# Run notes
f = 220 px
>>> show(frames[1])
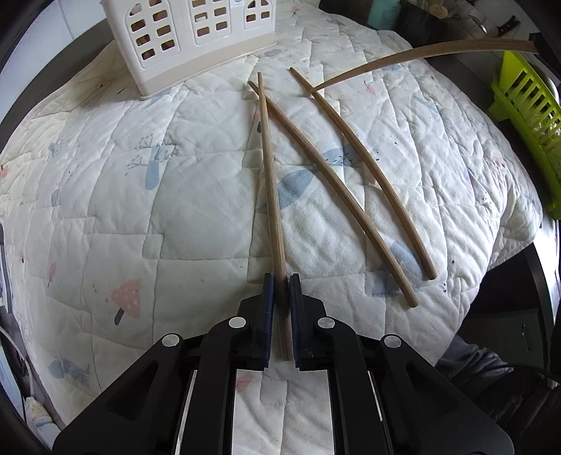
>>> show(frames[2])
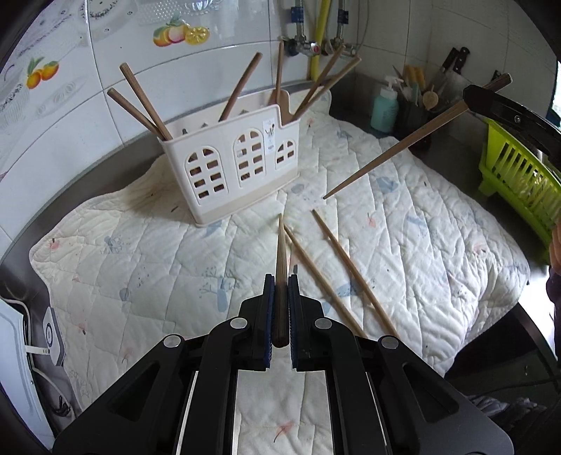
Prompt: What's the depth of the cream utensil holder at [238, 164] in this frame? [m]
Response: Roughly 0.266 m

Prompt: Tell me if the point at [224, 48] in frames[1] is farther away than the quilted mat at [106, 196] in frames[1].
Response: Yes

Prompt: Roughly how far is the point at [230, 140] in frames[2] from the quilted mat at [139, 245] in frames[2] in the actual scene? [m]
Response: Roughly 0.210 m

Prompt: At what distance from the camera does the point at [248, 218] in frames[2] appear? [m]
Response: Roughly 0.308 m

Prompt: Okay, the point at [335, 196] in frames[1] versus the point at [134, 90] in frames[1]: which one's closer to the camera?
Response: The point at [335, 196] in frames[1]

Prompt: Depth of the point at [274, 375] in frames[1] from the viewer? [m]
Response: Roughly 0.106 m

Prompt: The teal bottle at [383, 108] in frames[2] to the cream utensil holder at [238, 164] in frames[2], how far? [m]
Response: Roughly 0.433 m

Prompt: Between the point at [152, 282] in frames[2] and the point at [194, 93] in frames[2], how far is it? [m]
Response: Roughly 0.325 m

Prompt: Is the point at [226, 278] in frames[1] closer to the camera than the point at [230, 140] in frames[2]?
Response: Yes

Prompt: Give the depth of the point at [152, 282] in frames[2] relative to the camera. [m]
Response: Roughly 0.241 m

